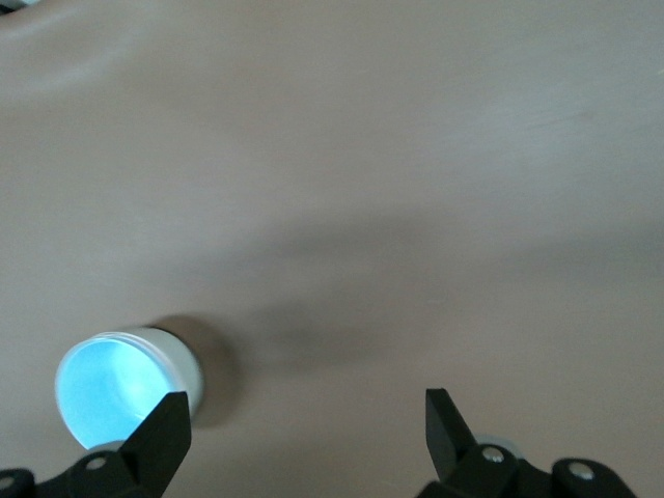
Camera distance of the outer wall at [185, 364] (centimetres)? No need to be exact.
Looks like 37 centimetres.
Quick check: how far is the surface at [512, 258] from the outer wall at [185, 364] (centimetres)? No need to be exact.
Roughly 30 centimetres in a straight line.
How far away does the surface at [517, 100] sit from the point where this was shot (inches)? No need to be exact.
The depth is 12 inches.
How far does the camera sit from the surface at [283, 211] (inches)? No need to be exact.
About 14 inches from the camera.
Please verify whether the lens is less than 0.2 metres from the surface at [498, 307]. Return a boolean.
false
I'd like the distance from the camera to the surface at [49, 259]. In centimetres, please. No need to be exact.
Maybe 41 centimetres.
